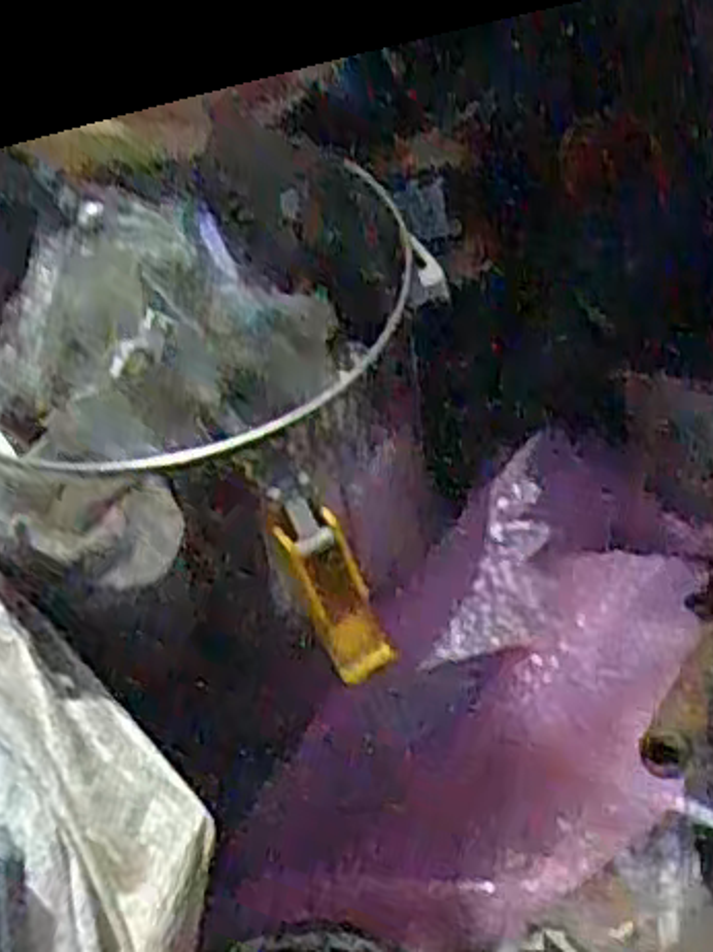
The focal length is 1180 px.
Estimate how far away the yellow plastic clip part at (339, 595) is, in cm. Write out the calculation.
Endpoints: (289, 508), (367, 678)
Real size: about 9.6 cm
Size in the image = sqrt((367 - 289)^2 + (678 - 508)^2) = 187 px
Depth = focal length * real size / size in the image = 1180 * 9.6 / 187 = 60.6 cm
